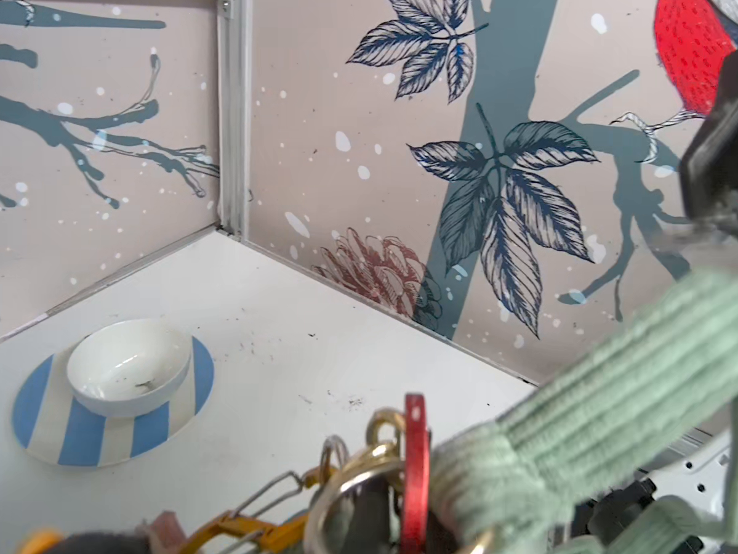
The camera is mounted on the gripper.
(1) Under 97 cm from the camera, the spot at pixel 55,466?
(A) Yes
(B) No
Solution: A
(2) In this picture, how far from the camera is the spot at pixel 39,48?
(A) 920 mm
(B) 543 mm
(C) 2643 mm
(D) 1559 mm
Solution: B
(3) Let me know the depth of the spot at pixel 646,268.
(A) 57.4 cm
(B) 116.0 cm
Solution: A
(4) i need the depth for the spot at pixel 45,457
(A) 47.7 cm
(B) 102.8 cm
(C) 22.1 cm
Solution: A
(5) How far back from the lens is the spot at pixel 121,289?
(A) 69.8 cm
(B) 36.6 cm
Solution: A
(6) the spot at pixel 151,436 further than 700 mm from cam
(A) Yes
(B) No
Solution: B
